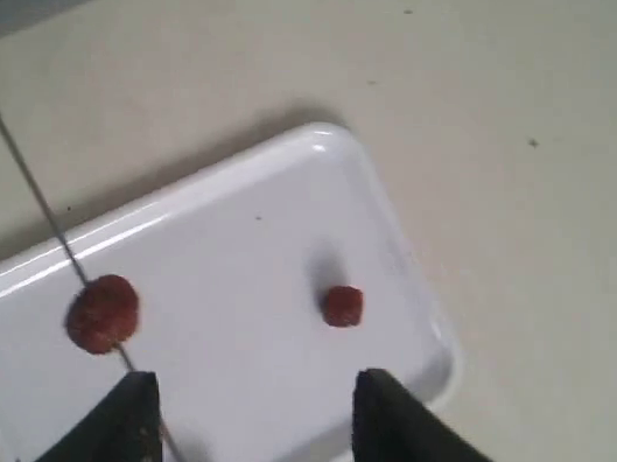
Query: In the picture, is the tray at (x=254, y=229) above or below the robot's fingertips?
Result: Above.
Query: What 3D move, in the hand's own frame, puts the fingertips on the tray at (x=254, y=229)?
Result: Right by 0.3cm, down by 3.5cm, forward by 23.0cm.
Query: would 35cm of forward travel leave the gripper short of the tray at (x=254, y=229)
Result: No.
